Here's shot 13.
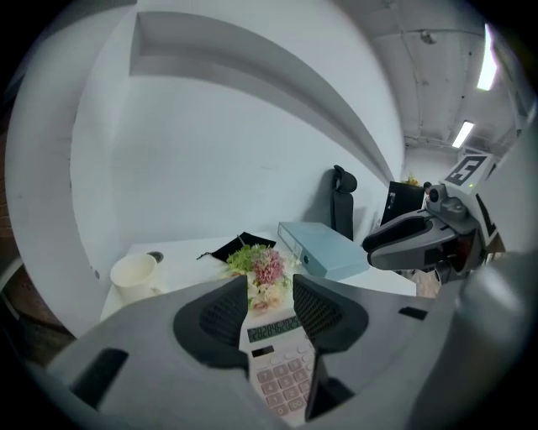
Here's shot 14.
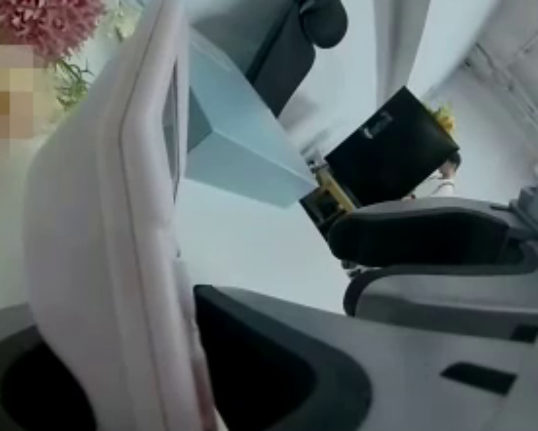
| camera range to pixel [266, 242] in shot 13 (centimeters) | 48.0 |
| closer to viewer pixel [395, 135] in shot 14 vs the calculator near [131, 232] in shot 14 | calculator near [131, 232] in shot 14 |
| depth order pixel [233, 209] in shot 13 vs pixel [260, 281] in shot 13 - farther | pixel [233, 209] in shot 13 |
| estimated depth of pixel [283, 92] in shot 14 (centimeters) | 87.8 |
